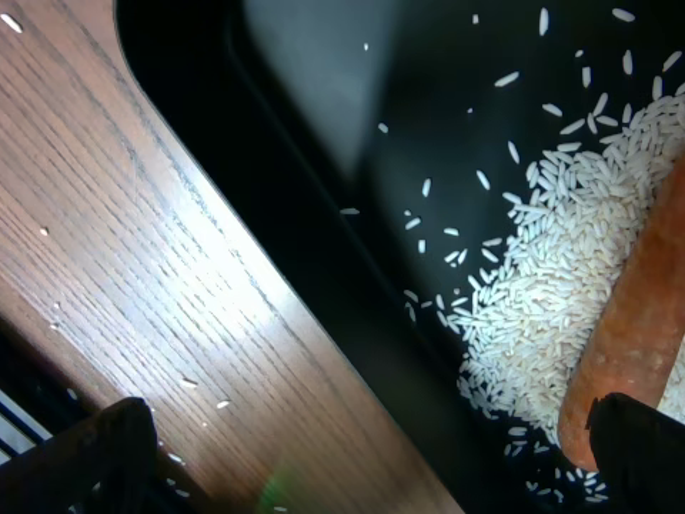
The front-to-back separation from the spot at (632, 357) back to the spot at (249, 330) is 54 millimetres.
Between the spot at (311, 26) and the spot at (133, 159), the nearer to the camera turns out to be the spot at (311, 26).
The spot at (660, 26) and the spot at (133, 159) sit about 170 millimetres from each other.
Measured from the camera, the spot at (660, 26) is 121 millimetres away.
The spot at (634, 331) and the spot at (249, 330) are 141 millimetres apart.
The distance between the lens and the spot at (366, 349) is 149 millimetres.
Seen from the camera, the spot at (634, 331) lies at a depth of 138 millimetres.
